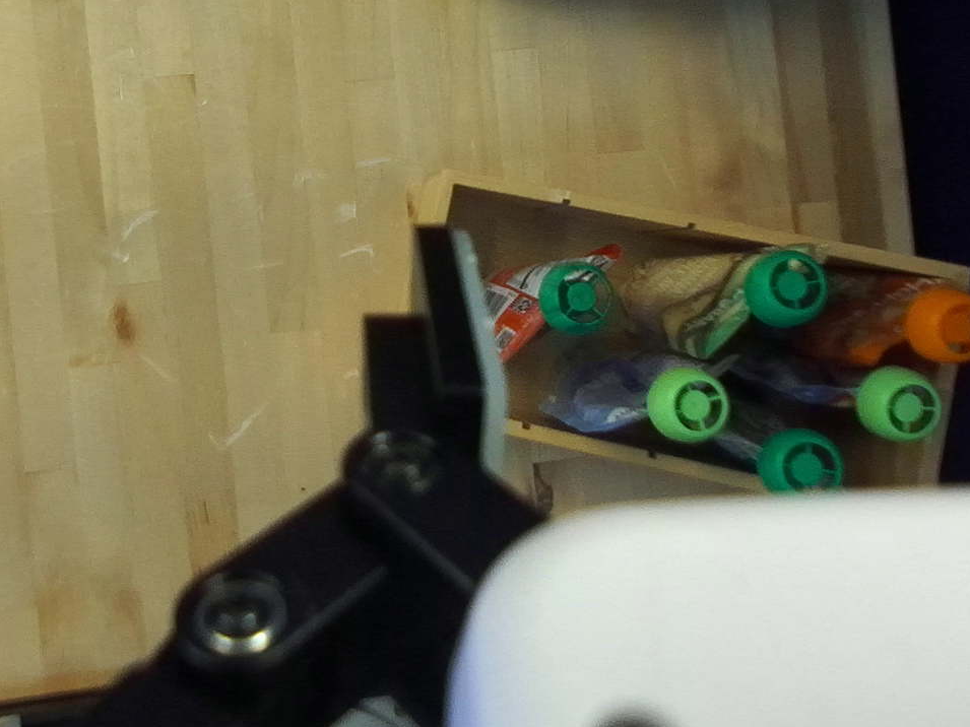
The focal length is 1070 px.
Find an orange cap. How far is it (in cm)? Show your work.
Location: (949, 321)
Edges: (937, 362), (961, 290)
Span in pixels = √((961 − 937)² + (362 − 290)²) = 76 px
Real span ≈ 3.2 cm
Depth = focal length × real span ÷ span in pixels = 1070 × 3.2 ÷ 76 = 45.1 cm
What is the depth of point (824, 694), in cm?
7.2
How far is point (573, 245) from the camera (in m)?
0.607
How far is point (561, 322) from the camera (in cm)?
57.9
